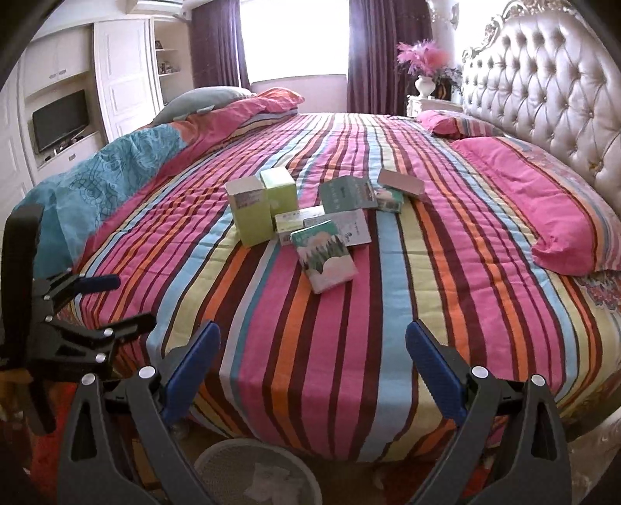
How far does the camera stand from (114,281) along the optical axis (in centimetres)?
18.7

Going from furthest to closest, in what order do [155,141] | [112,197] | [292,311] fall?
1. [155,141]
2. [112,197]
3. [292,311]

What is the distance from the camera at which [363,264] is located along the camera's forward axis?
0.290 meters

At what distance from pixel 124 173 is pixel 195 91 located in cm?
65.6

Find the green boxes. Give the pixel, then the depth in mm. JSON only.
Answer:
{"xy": [260, 202], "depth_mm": 301}

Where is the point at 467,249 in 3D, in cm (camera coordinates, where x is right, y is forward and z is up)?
(22.4, 29.6, 0.9)

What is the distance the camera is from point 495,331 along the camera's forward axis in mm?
194

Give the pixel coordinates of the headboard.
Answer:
[543,101]

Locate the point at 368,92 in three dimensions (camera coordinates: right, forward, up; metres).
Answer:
(0.630, 2.208, 1.885)

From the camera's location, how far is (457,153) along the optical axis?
2.167 feet

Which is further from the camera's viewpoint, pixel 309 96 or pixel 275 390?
pixel 309 96

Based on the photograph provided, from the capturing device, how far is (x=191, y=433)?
494 mm

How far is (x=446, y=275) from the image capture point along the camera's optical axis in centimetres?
26.4

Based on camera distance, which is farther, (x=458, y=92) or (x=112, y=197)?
(x=458, y=92)

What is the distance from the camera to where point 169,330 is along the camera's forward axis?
0.772 feet

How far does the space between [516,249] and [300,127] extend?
0.987 m

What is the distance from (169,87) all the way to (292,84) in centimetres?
177.5

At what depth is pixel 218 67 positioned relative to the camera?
2.129 meters

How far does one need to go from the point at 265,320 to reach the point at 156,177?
24.50 inches
